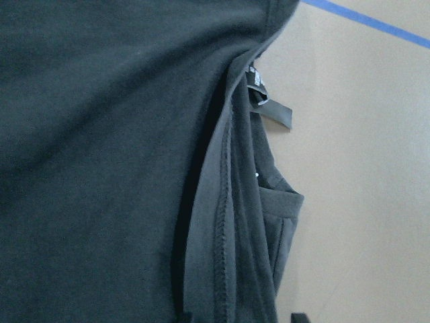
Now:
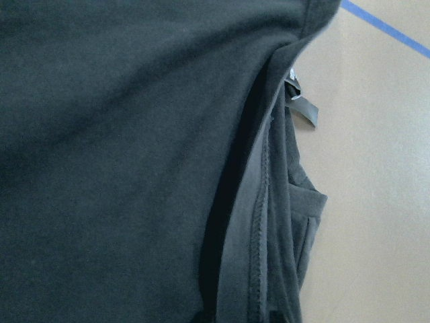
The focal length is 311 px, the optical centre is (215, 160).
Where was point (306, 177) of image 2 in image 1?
[281, 179]
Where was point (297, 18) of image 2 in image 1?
[257, 24]
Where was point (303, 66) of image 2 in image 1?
[273, 69]
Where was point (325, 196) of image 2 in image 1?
[301, 196]
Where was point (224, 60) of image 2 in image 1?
[186, 76]
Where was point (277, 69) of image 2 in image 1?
[232, 78]
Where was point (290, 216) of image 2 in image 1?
[263, 219]
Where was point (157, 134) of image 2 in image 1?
[123, 153]
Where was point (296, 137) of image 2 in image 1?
[269, 141]
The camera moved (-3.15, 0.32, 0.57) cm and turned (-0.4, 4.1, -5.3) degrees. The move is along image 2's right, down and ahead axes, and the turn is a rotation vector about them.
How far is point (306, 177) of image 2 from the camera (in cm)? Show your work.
In image 1: (281, 179)
Lens distortion: small
With the camera's turn undone = (281, 179) rotated by (0.4, -4.1, 5.3) degrees = (256, 182)
Disparity in x = 256 − 306 = -50 px
Pixels from centre = 256 − 215 = 41 px
Depth = (focal length × move right − pixels from centre × move ahead) / disparity = (311 × (-3.15) − 41 × 0.57) / (-50) = (-979.65 − 23.37) / (-50) = -1003.02 / (-50) = 20.1 cm
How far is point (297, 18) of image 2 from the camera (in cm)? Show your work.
In image 1: (257, 24)
Lens distortion: small
With the camera's turn undone = (257, 24) rotated by (0.4, -4.1, 5.3) degrees = (247, 26)
Disparity in x = 247 − 297 = -50 px
Pixels from centre = 247 − 215 = 32 px
Depth = (focal length × move right − pixels from centre × move ahead) / disparity = (311 × (-3.15) − 32 × 0.57) / (-50) = (-979.65 − 18.24) / (-50) = -997.89 / (-50) = 20.0 cm
